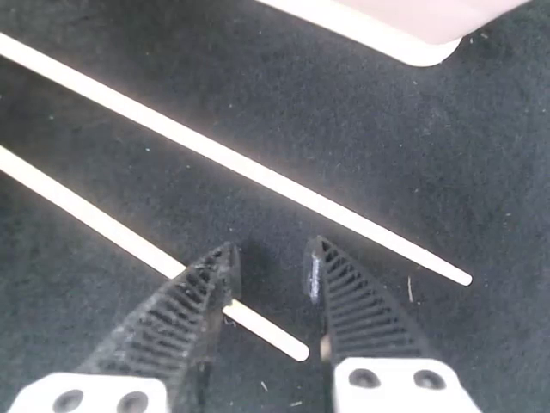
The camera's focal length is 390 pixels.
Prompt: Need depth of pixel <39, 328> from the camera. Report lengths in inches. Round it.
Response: 5 inches.

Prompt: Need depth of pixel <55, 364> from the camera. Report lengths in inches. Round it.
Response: 5 inches.

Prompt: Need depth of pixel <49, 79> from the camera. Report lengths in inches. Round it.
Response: 5 inches.

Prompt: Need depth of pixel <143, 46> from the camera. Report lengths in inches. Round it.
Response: 5 inches.

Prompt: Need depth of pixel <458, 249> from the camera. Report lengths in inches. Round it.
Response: 6 inches.

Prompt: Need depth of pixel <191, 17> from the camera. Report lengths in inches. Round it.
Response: 5 inches.

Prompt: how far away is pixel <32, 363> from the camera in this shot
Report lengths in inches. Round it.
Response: 5 inches.

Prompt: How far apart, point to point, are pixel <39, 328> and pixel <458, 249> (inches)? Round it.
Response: 6 inches.

